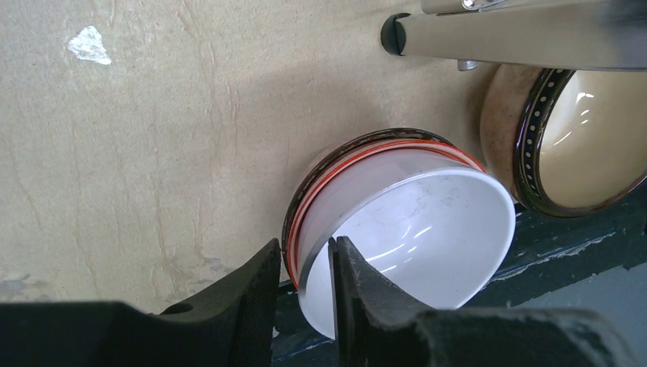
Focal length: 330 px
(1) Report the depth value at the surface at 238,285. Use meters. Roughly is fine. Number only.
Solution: 0.09
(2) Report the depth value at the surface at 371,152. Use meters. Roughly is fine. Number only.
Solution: 0.15
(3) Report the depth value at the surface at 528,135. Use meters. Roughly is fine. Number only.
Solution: 0.17
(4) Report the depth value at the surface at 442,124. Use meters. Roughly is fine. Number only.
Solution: 0.23
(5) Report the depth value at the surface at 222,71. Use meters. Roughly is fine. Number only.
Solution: 0.18
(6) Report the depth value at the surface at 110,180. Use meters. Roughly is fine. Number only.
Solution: 0.19
